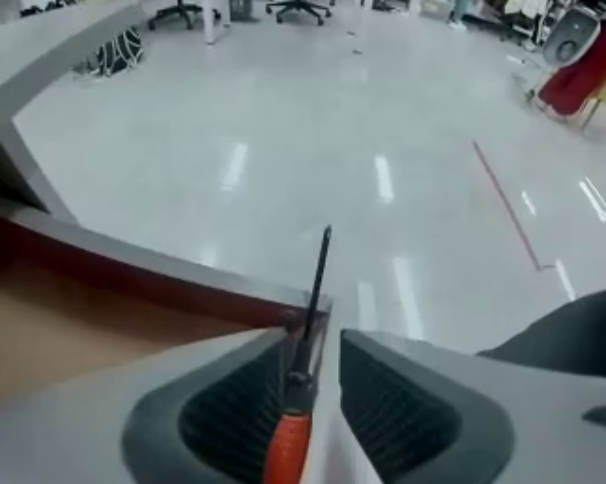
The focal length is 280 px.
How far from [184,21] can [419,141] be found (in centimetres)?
230.6

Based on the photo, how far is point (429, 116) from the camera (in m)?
1.40

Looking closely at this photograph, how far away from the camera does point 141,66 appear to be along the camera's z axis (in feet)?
4.79

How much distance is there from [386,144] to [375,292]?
0.74 metres

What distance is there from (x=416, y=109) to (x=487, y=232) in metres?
0.86

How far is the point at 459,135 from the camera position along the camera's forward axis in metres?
1.34

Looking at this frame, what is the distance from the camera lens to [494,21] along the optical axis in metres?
2.89

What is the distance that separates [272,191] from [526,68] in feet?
11.02

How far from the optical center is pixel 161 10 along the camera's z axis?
185.9 centimetres

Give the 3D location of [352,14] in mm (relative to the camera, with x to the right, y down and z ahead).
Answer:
(524, -2434, 2396)

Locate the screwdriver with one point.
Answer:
(288, 443)

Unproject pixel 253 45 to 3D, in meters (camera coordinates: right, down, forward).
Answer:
(-0.371, -1.394, 1.704)

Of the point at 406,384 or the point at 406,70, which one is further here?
the point at 406,70

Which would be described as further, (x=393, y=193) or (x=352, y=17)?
(x=352, y=17)

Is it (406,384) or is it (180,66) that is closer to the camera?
(406,384)

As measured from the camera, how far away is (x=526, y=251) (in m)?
0.97

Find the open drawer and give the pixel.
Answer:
[68, 352]

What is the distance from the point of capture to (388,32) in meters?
2.15

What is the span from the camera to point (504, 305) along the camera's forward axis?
2.776ft
